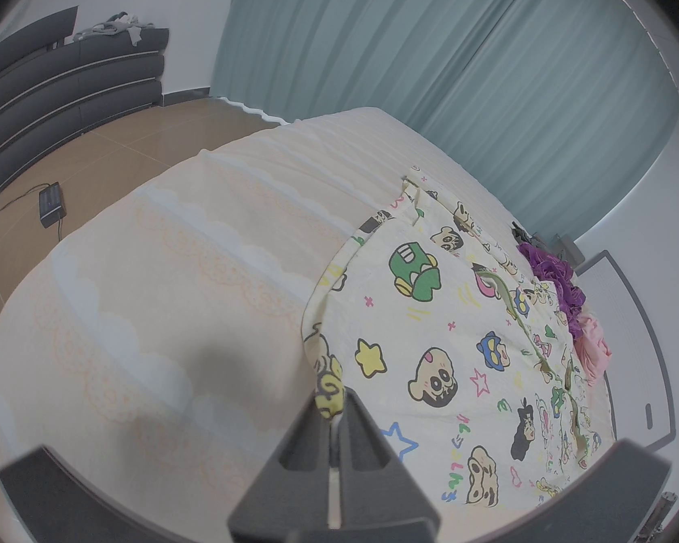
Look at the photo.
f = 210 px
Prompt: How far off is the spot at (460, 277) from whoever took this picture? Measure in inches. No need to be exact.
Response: 7

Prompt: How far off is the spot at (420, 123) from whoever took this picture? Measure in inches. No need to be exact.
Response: 45

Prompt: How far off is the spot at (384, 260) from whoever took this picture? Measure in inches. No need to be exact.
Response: 6

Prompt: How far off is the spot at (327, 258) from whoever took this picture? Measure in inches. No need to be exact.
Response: 6

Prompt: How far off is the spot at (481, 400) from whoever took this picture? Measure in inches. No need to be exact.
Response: 5

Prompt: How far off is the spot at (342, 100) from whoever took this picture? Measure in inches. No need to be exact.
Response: 47

